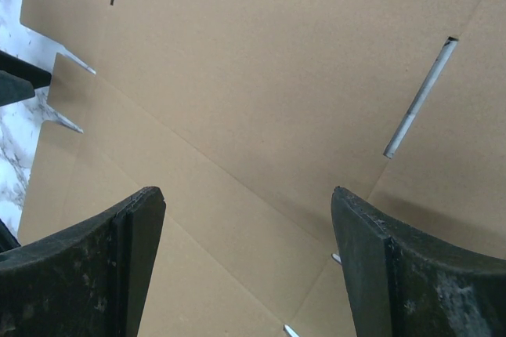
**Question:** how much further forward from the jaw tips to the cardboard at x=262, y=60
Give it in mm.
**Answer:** 93 millimetres

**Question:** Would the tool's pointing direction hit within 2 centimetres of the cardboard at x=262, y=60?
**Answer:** yes

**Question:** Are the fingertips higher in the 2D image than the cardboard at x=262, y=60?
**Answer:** no

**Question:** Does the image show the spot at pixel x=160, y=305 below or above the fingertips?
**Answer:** below

